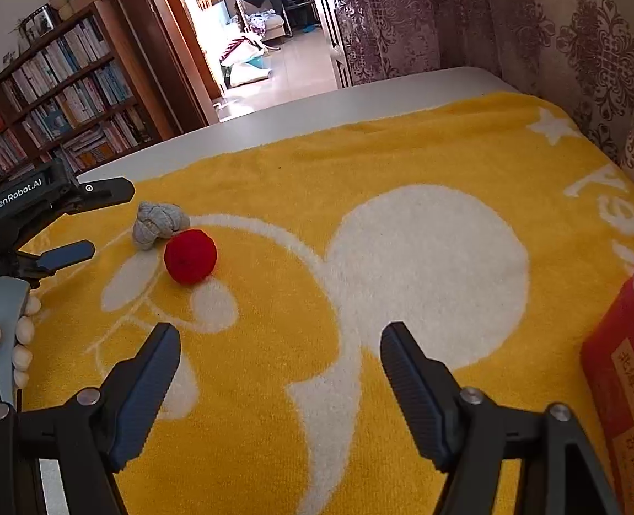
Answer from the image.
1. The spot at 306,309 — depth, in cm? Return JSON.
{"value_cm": 21.1}
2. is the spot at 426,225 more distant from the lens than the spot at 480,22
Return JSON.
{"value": false}
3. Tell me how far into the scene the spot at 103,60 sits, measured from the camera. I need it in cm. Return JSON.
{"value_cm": 110.0}
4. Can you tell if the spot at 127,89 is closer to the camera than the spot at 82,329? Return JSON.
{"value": false}
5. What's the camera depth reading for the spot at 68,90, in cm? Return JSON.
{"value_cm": 116.7}
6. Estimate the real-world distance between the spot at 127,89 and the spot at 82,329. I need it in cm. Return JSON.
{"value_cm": 147.0}
